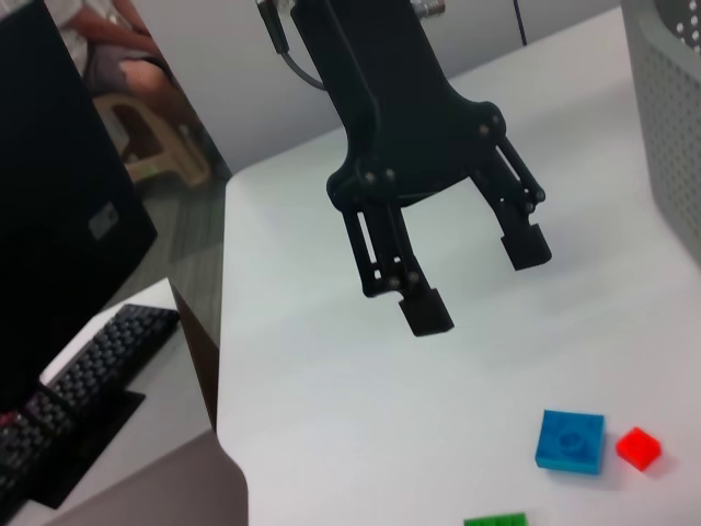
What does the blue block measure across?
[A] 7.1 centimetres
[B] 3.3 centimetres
B
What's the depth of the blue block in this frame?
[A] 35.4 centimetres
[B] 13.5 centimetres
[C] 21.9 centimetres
A
